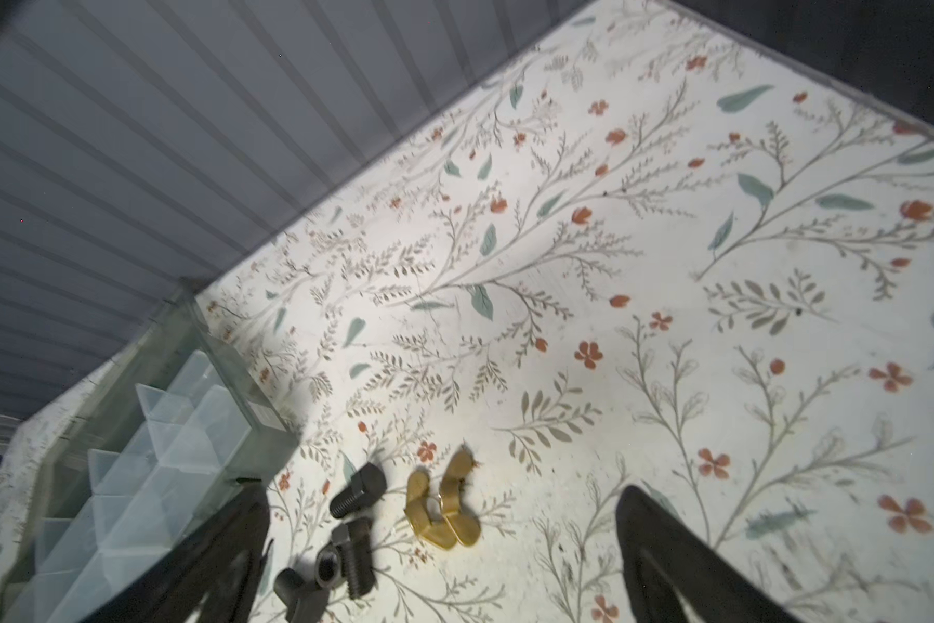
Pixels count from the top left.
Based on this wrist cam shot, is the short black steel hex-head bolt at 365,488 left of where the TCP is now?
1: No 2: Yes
2

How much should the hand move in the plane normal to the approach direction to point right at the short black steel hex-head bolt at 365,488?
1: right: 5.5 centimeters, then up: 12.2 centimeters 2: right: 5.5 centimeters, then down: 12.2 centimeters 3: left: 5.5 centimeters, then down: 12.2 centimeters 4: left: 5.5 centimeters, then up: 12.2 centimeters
3

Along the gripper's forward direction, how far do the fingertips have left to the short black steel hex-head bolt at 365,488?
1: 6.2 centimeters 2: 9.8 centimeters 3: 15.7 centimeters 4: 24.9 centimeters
2

